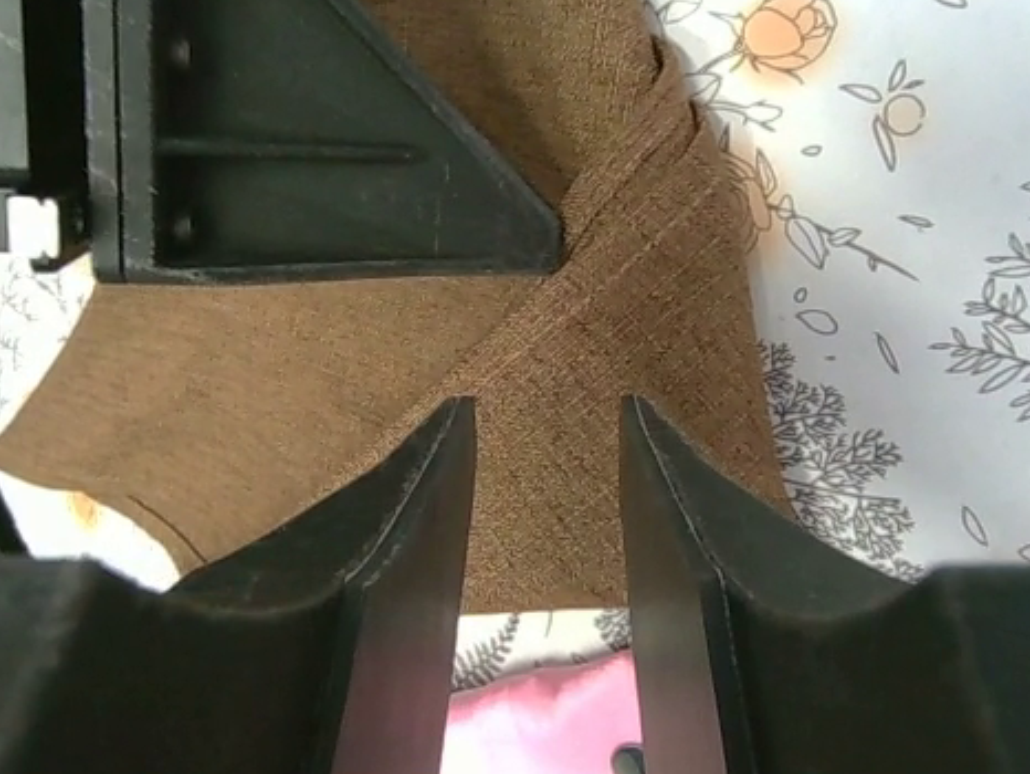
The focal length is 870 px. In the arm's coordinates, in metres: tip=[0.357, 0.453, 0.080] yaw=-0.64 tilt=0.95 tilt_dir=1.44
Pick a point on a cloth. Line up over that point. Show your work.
Cloth: pixel (206, 410)
Spot straight below the gripper: (651, 383)
Offset right in the image ≈ -0.183 m
Offset up in the image ≈ -0.030 m
Image right, in the arm's axes = (cos(yaw), sin(yaw)) = (cos(-0.64), sin(-0.64)) = (0.802, -0.597)
Image up, in the arm's axes = (-sin(yaw), cos(yaw)) = (0.597, 0.802)
Move = offset right · image right + offset up · image up = -0.183 · (0.802, -0.597) + (-0.030) · (0.597, 0.802) = (-0.165, 0.085) m
Goal = tip + move = (0.357, 0.453) + (-0.165, 0.085) = (0.192, 0.538) m
Length of the move = √((-0.165)² + 0.085²) = 0.186 m
Lined up already (within 0.02 m)? 0.186 ≥ 0.02, so no
